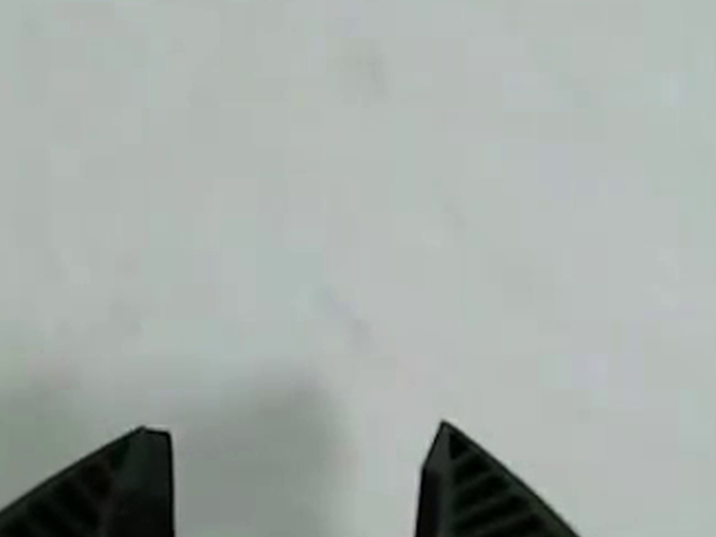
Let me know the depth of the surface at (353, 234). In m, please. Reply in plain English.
I'd say 0.175 m.
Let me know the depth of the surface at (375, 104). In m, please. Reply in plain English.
I'd say 0.180 m.
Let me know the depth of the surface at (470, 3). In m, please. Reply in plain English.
I'd say 0.186 m.
